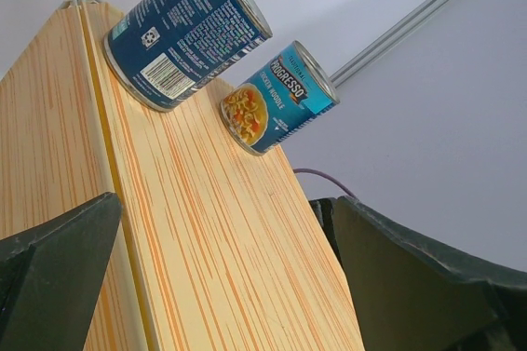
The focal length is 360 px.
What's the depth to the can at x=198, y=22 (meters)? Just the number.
0.258

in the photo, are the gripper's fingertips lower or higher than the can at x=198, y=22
lower

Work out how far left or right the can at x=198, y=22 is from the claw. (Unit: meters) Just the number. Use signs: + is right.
-0.018

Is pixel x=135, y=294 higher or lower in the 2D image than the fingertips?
lower

